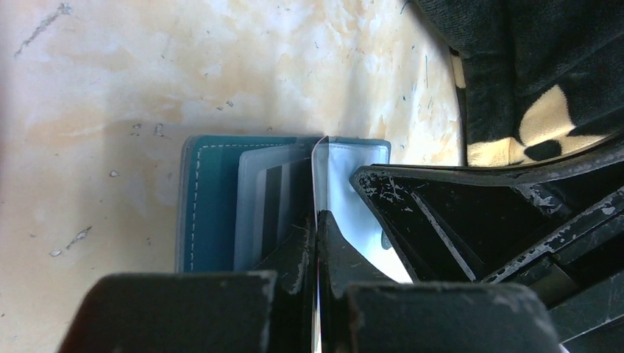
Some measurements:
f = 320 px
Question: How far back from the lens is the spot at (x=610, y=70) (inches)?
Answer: Maybe 8.1 inches.

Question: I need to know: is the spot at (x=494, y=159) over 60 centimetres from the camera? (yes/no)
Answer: no

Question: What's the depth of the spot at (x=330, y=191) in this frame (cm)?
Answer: The spot at (x=330, y=191) sits about 16.4 centimetres away.

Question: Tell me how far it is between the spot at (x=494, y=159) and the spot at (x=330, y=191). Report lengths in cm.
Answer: Around 22.7 centimetres, point to point.

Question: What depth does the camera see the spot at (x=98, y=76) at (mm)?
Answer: Estimated at 88 millimetres.

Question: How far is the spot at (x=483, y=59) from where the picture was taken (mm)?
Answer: The depth is 227 millimetres.

